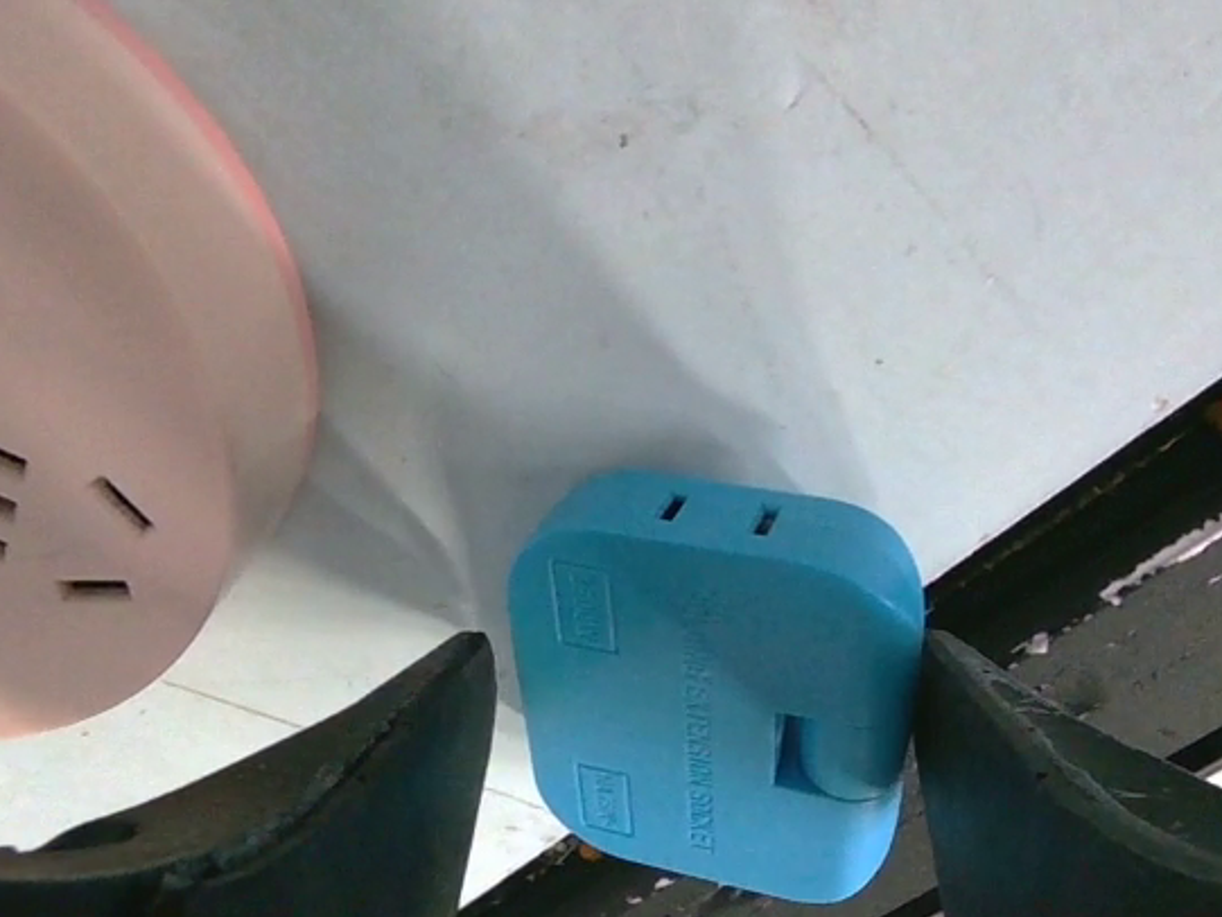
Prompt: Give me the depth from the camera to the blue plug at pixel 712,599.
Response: Its depth is about 4.9 inches.

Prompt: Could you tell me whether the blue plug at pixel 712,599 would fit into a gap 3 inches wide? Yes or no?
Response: yes

